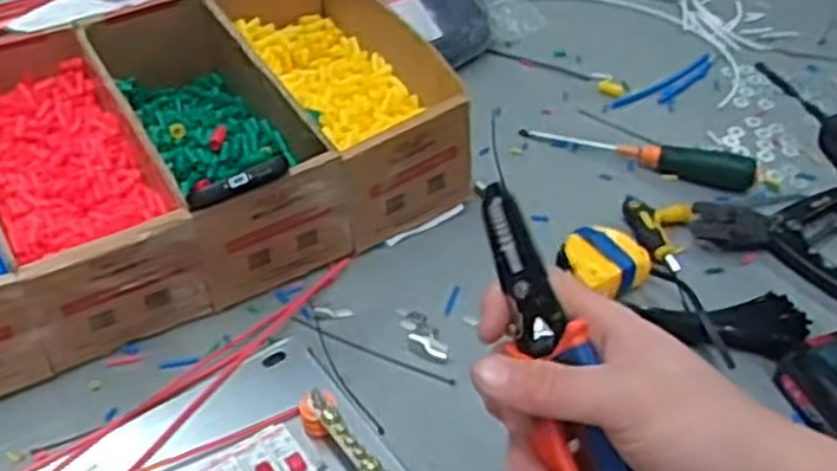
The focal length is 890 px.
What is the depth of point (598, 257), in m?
0.728
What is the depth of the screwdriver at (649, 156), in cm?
87.7
